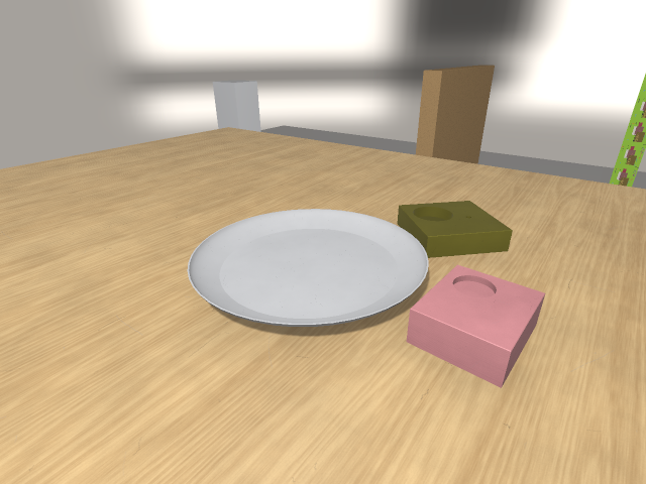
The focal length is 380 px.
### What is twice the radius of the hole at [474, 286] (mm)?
~35 mm

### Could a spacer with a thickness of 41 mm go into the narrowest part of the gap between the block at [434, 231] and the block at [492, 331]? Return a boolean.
true

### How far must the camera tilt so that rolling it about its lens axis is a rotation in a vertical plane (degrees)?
~26 degrees

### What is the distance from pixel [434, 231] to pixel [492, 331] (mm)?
~182 mm

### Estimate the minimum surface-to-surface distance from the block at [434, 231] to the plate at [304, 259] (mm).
~10 mm

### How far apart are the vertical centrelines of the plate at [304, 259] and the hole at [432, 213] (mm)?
~178 mm

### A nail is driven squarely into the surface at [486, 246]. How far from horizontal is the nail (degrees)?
~0 degrees

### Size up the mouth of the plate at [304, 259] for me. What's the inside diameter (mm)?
~243 mm

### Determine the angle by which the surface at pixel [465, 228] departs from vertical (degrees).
~89 degrees

